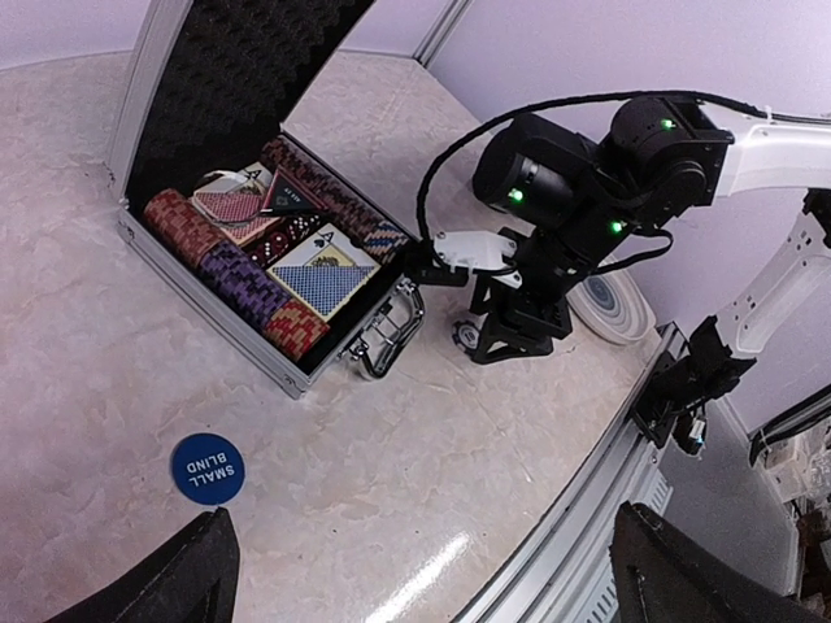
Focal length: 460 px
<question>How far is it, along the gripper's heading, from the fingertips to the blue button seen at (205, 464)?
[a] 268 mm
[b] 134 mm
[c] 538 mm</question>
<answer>b</answer>
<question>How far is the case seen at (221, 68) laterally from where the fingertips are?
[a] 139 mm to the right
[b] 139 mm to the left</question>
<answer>b</answer>
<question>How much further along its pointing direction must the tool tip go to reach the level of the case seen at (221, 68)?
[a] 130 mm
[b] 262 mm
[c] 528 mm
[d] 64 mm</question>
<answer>b</answer>
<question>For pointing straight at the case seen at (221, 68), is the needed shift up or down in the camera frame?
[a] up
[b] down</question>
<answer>a</answer>
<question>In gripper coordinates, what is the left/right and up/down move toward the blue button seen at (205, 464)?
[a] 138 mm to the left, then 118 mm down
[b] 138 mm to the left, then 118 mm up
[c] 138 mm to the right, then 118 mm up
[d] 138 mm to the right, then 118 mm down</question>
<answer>a</answer>
